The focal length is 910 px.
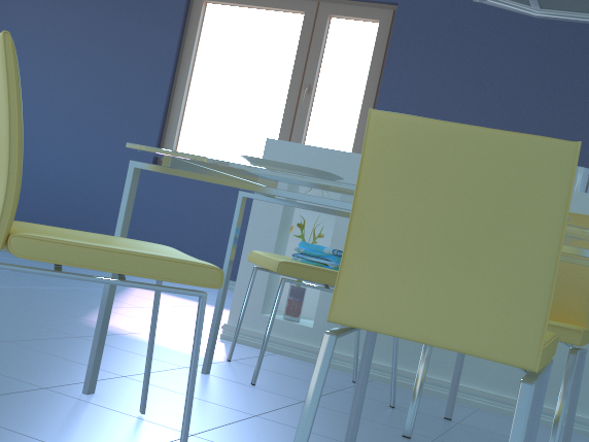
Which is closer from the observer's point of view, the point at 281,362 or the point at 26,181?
the point at 281,362

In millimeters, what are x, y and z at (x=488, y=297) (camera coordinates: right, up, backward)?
(315, -124, -1486)

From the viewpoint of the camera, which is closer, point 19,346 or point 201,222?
point 19,346

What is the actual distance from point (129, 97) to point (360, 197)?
4990 mm

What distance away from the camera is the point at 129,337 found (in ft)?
10.1

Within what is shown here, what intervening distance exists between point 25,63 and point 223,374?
456 cm

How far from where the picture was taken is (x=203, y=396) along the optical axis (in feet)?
7.77

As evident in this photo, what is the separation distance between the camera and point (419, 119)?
149cm

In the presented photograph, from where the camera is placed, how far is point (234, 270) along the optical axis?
594 centimetres

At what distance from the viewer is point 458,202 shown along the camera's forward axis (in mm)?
1487

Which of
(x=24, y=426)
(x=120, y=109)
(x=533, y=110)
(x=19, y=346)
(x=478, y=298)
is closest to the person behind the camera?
(x=478, y=298)

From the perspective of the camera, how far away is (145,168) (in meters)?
2.09

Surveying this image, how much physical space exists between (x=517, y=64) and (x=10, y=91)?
434cm

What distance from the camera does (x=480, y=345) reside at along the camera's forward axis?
4.86 ft

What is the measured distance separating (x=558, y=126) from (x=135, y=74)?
284 centimetres

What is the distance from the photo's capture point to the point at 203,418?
83.0 inches

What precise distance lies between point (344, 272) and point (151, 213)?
15.5 ft

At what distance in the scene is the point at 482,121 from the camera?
5.47 meters

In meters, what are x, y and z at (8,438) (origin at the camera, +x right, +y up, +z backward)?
(-0.52, -0.39, -1.62)

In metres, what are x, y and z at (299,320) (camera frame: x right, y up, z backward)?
(0.02, -0.38, -3.48)

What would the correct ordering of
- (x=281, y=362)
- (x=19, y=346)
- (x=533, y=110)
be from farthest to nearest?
(x=533, y=110) > (x=281, y=362) > (x=19, y=346)

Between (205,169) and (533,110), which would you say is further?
(533,110)

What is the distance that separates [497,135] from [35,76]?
5683mm
